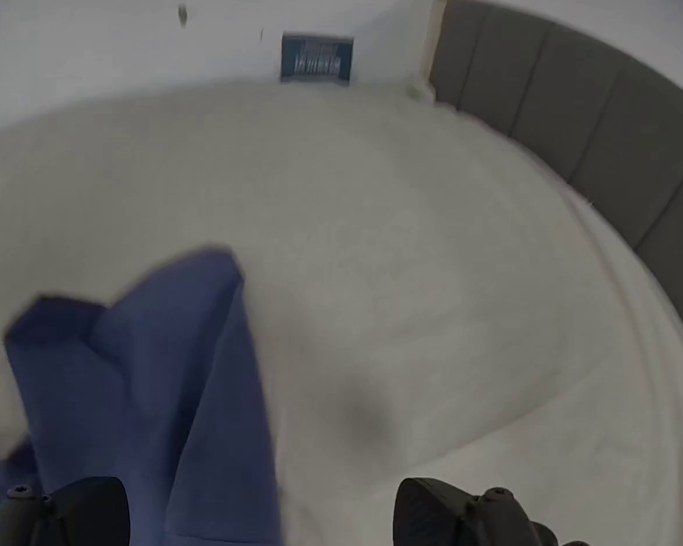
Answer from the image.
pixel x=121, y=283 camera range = 0.200 metres.
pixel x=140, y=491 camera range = 0.115 metres.
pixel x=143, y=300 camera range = 0.182 metres.
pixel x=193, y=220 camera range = 0.259 metres.
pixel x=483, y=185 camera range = 0.396 metres.
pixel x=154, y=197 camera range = 0.277 metres.
